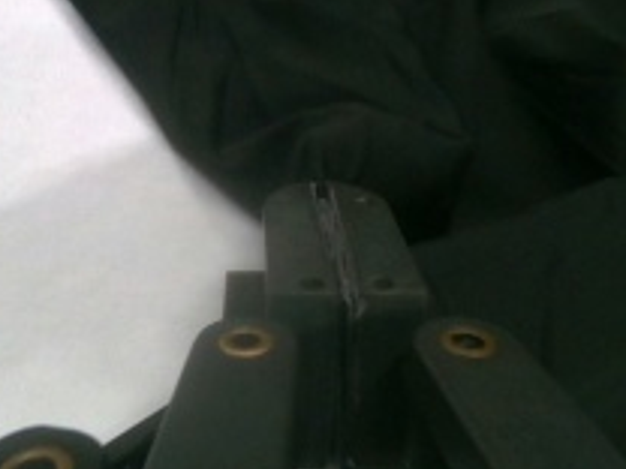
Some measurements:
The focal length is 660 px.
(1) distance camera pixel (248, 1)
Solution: 19.2 centimeters.
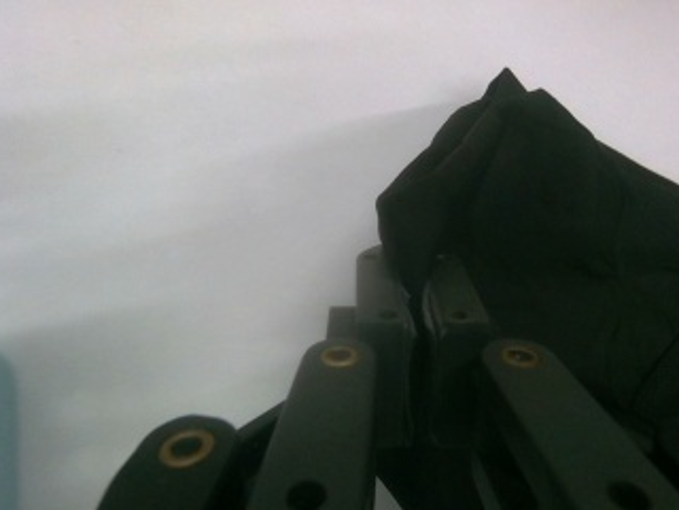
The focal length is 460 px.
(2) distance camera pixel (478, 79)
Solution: 20.8 centimeters.
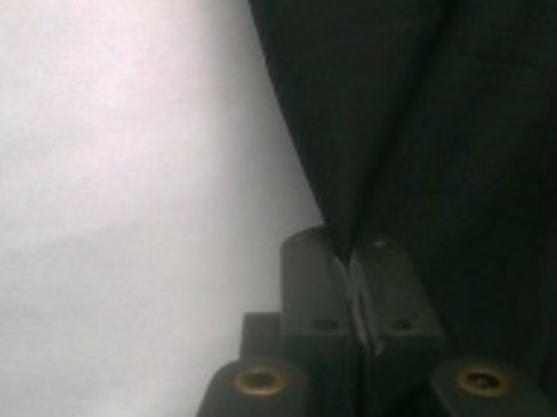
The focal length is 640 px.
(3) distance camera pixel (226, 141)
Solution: 13.7 centimeters.
